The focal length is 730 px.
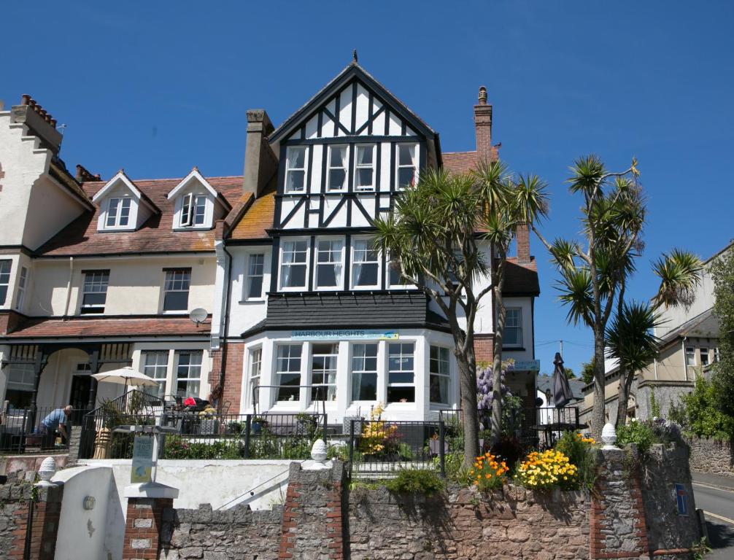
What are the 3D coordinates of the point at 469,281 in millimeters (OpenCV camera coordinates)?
(2321, 25, 16594)

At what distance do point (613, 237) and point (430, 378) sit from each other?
713cm

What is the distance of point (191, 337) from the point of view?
24969 mm

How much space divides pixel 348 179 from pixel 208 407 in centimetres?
867

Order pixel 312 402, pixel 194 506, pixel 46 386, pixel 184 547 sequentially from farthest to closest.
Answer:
1. pixel 46 386
2. pixel 312 402
3. pixel 194 506
4. pixel 184 547

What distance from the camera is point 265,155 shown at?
29.0 meters

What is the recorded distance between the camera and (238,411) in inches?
927

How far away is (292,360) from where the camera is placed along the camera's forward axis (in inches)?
902

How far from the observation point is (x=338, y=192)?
24422mm

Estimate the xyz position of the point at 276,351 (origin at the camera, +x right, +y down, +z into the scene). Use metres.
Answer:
(-2.85, 2.25, 22.97)

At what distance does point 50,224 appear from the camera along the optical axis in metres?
28.1

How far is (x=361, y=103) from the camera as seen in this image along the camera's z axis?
25.1 m

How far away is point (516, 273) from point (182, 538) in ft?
53.8

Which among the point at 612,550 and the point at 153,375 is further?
the point at 153,375

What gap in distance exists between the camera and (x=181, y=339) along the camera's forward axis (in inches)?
987

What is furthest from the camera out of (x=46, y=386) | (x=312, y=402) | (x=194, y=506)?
(x=46, y=386)

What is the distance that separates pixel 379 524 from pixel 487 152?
17296mm

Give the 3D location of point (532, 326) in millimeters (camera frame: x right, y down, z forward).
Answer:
(5795, 1625, 25703)

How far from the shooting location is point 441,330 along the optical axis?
73.8ft

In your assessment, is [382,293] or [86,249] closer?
[382,293]

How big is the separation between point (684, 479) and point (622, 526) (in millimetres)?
3019

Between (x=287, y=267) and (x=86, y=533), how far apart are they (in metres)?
10.9

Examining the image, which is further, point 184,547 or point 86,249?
point 86,249
